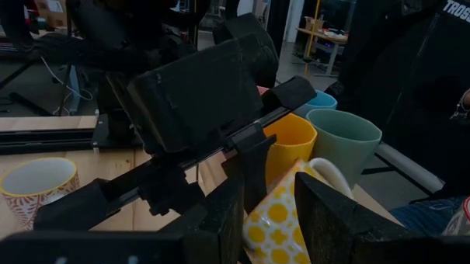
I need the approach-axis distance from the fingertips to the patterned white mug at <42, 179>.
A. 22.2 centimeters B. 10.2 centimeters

A

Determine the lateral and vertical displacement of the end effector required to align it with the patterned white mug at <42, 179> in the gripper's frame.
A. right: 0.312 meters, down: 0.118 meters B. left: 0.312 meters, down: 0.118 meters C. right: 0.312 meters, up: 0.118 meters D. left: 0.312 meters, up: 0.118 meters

B

